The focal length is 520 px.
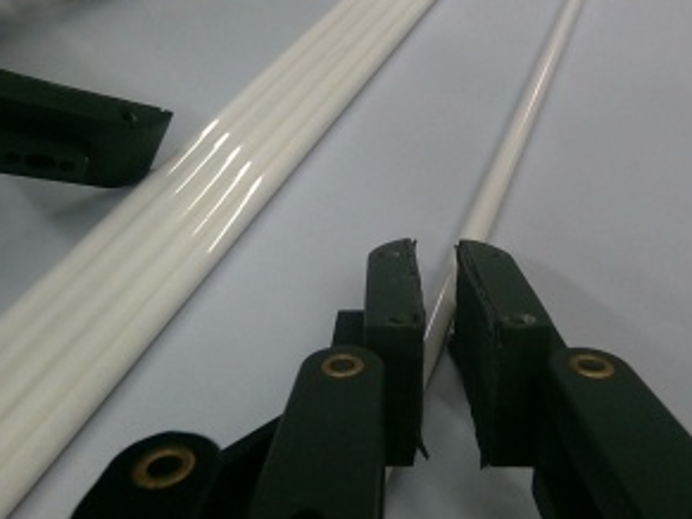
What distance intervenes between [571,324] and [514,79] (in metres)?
0.07

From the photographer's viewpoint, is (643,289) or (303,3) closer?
(643,289)

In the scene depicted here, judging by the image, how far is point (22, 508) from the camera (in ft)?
0.36

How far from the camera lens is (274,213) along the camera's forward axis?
0.13m

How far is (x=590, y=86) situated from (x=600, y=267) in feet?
0.17

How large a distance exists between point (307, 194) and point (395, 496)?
7.3 centimetres

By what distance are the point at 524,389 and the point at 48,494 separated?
99 millimetres

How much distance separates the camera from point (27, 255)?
0.456 ft

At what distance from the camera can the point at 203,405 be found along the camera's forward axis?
11.4cm

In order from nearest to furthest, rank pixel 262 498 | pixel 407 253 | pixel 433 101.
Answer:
pixel 262 498 < pixel 407 253 < pixel 433 101

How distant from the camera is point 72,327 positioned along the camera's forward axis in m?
0.12

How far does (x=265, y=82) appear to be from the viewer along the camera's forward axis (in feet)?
0.49

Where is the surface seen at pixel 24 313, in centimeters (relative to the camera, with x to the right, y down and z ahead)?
(-7.6, 1.3, 12.9)

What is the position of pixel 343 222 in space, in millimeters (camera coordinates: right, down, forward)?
(0, -9, 127)

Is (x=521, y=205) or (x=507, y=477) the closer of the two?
(x=507, y=477)

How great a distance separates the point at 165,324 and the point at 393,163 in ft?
0.22

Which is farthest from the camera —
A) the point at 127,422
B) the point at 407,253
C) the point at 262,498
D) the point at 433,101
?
the point at 433,101

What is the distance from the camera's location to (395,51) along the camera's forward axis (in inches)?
5.83

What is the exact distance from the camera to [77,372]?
12.0cm

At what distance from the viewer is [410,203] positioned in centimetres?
12.6

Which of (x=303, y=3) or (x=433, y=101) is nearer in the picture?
(x=433, y=101)

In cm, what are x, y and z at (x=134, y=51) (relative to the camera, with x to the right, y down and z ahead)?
(-6.6, -6.6, 16.8)

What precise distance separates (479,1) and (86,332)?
0.14 metres
